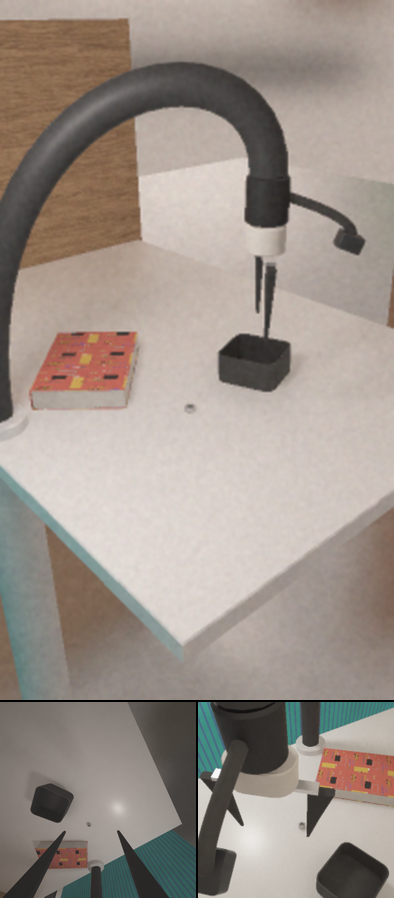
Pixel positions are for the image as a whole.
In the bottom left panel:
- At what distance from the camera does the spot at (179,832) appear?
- 137.9 centimeters or so.
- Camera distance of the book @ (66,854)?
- Roughly 33.3 centimeters.
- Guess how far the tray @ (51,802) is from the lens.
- Depth: 27.1 centimeters.
